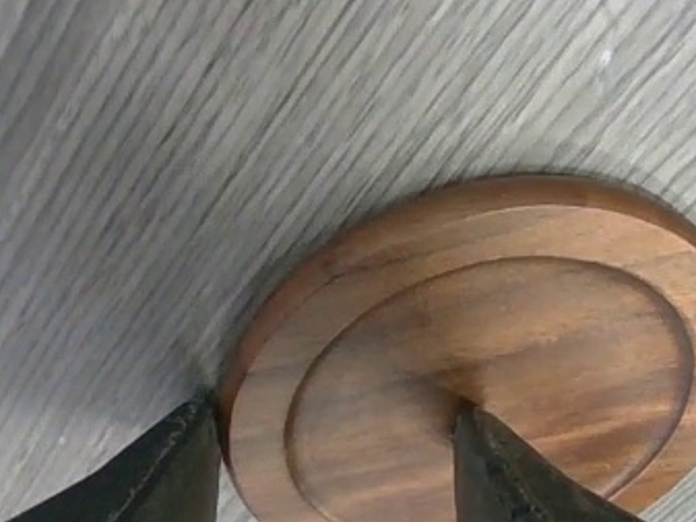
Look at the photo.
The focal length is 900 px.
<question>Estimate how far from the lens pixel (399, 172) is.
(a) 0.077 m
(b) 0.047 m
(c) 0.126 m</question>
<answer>c</answer>
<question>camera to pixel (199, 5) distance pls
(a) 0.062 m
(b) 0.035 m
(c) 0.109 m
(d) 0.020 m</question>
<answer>c</answer>
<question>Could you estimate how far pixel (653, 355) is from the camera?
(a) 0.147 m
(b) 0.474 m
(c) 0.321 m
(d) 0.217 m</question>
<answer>a</answer>
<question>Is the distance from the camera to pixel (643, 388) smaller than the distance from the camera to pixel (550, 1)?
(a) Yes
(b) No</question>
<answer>b</answer>
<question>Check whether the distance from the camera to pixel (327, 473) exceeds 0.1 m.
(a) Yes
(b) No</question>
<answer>a</answer>
